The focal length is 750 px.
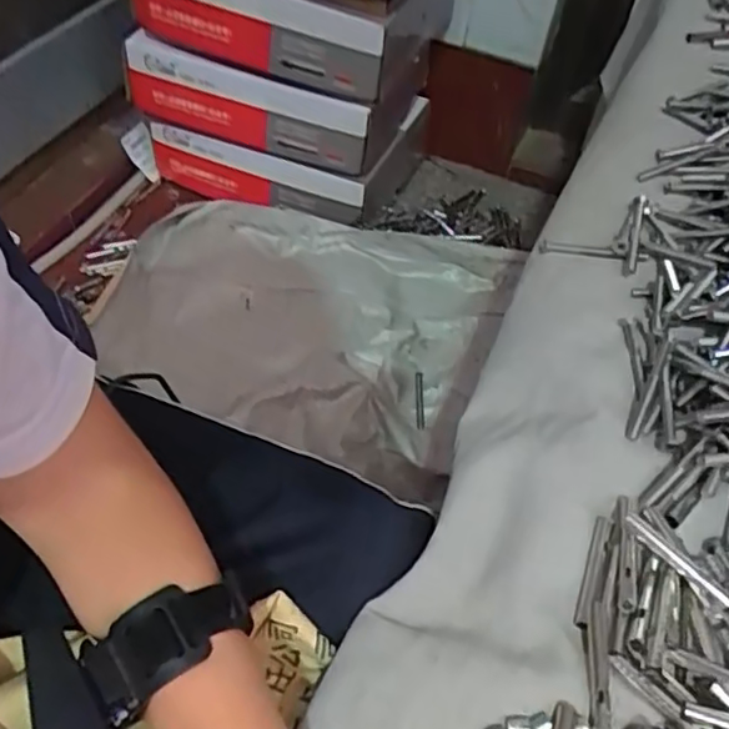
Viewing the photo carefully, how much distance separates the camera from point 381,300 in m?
1.02

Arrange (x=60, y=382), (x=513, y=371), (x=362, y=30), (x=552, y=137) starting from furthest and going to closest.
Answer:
(x=552, y=137)
(x=362, y=30)
(x=513, y=371)
(x=60, y=382)

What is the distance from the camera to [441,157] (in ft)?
4.46

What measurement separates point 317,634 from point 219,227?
0.76 m

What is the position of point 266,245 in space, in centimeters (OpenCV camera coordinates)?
(-13.6, -16.6, 104.3)

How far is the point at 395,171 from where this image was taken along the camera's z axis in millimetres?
1235

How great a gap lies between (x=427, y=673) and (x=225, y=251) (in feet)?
2.49

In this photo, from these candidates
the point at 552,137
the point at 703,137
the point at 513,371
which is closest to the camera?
the point at 513,371

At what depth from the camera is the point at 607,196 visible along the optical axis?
635 millimetres

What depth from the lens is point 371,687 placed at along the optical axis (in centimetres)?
37.0

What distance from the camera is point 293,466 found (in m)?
0.46

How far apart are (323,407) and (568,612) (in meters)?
0.56

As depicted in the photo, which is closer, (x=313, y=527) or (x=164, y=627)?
(x=164, y=627)

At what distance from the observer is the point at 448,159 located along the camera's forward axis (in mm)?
1354

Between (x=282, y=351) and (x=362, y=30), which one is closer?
(x=362, y=30)

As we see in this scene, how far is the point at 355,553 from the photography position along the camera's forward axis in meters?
0.42

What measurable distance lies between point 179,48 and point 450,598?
3.009ft

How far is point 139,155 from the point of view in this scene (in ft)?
4.14

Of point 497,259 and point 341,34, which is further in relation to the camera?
point 497,259

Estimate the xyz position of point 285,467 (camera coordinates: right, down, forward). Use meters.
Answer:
(-0.049, 0.063, 0.460)

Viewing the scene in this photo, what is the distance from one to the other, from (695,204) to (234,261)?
59.9cm

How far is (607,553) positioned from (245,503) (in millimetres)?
208

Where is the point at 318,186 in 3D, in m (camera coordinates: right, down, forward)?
(-0.070, -0.274, 1.155)
